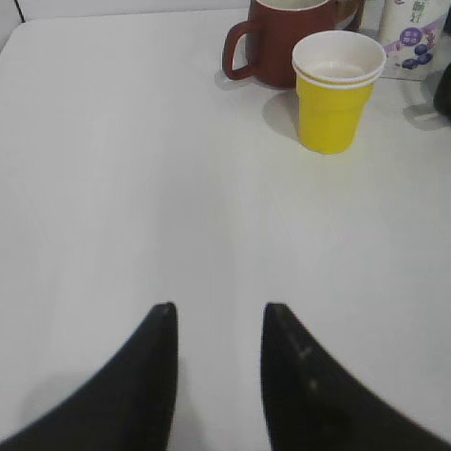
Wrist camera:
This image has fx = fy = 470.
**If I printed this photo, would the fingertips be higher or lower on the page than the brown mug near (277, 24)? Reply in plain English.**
In the photo, the fingertips appear lower than the brown mug near (277, 24).

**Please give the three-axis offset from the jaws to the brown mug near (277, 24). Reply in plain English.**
The move is 61 mm to the right, 79 mm up and 367 mm forward.

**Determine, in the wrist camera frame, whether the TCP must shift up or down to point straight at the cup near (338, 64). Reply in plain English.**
The answer is up.

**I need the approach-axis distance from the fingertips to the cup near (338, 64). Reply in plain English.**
Around 323 mm forward.

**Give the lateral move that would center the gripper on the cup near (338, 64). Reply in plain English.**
I'd say 109 mm to the right.

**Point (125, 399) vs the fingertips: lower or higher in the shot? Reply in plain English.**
Point (125, 399) is lower in the shot.

